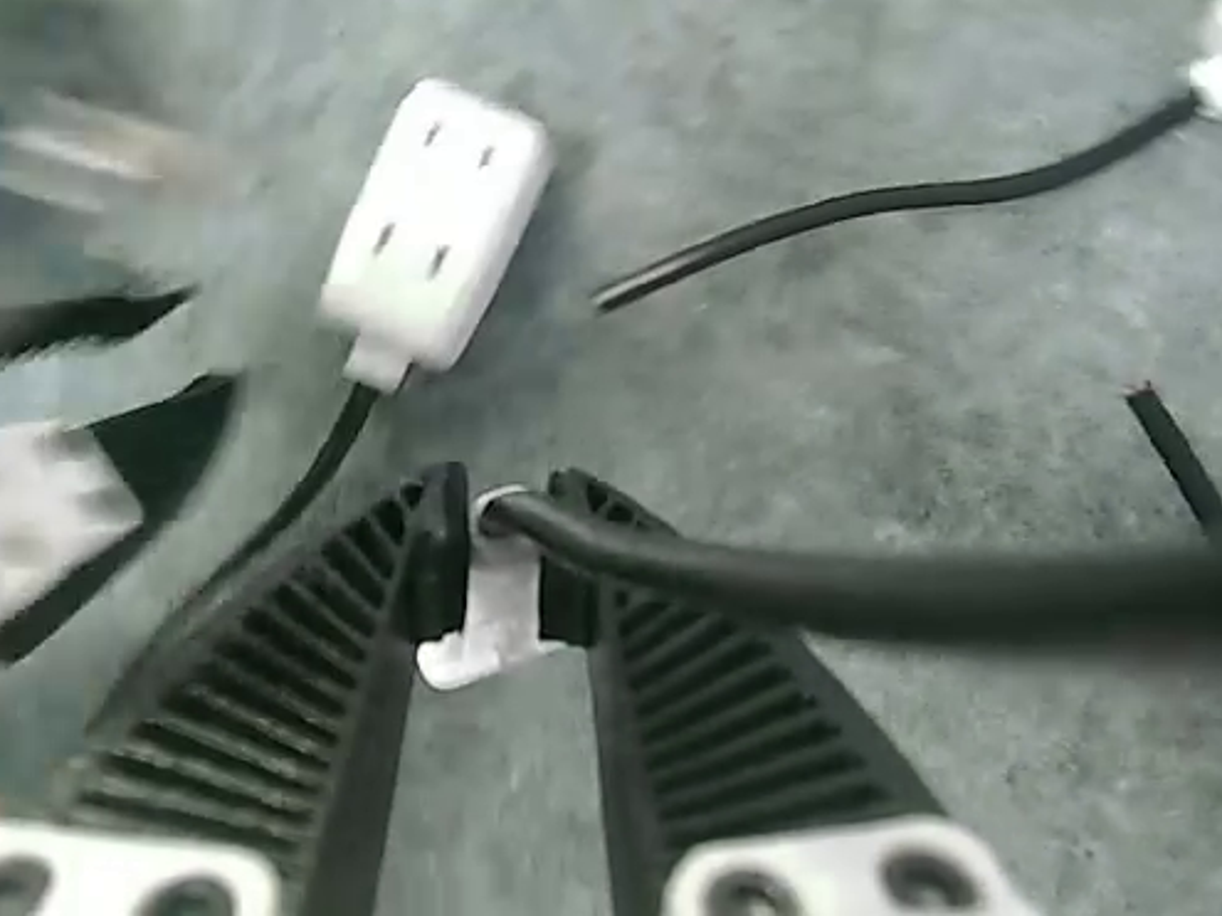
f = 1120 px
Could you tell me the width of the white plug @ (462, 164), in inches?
1.4
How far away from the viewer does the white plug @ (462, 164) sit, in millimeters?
242
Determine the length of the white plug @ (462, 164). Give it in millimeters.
66
